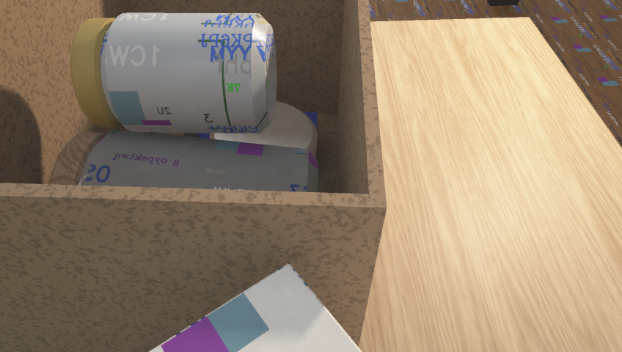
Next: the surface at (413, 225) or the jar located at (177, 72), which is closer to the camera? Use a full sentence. The nearer to the camera, of the surface at (413, 225) and the jar located at (177, 72), is the jar located at (177, 72).
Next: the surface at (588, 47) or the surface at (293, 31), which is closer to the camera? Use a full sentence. The nearer to the camera, of the surface at (588, 47) and the surface at (293, 31), is the surface at (293, 31).
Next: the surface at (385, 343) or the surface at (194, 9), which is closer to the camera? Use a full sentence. The nearer to the camera, of the surface at (385, 343) and the surface at (194, 9), is the surface at (385, 343).
